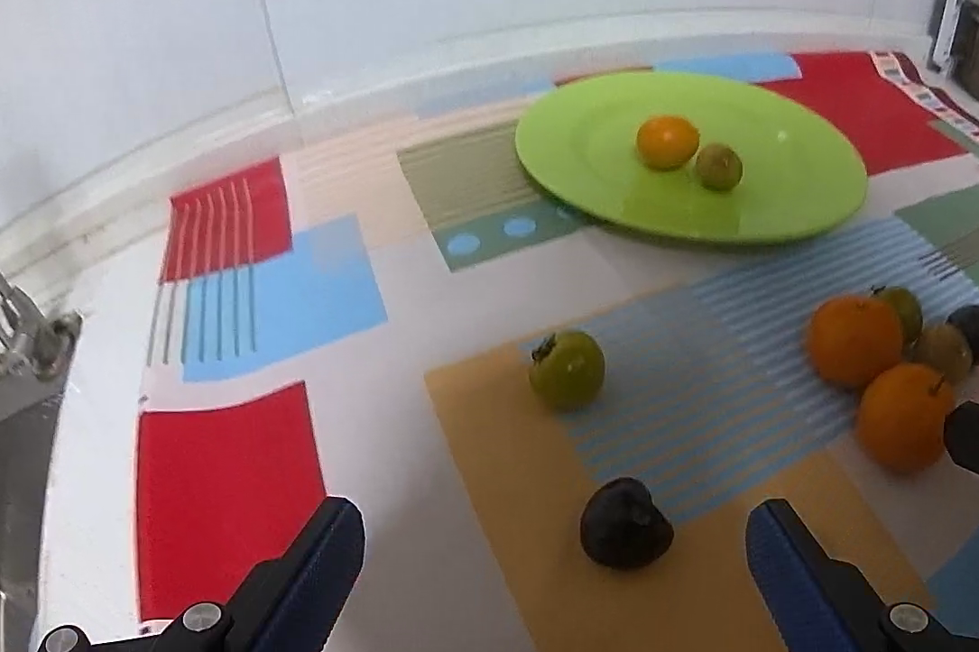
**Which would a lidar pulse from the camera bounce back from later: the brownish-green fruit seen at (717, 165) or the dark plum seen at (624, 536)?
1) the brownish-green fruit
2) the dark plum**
1

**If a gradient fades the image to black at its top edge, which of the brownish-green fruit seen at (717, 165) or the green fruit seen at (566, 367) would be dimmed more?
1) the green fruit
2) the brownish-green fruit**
2

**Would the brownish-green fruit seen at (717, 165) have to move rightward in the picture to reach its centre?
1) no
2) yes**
1

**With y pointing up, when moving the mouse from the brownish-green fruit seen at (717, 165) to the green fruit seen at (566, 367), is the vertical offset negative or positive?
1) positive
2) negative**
2

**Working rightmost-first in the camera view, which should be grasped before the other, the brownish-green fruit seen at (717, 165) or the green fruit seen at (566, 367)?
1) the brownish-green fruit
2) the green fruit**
1

